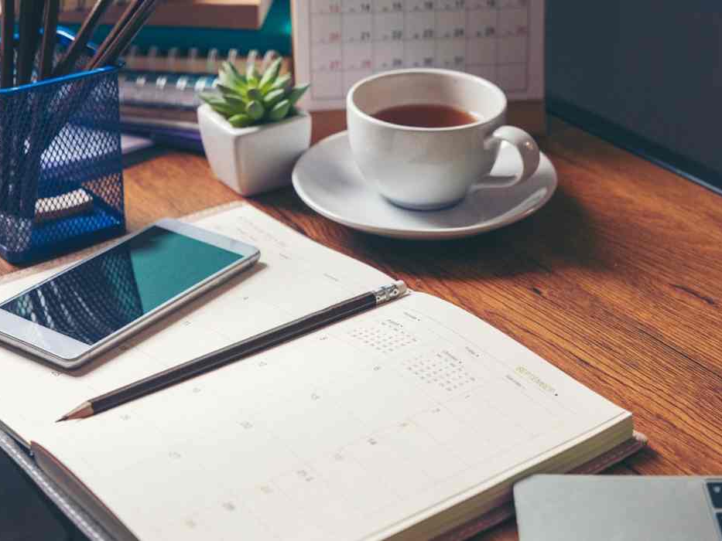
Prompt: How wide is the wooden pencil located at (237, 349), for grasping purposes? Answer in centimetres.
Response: 0.6 centimeters

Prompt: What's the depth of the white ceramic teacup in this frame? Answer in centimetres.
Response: 73.2 centimeters

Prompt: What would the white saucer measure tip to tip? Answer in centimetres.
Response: 12.8 centimeters

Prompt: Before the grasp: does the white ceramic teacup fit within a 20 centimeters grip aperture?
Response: yep

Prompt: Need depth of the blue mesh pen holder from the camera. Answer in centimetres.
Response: 72.2 centimeters

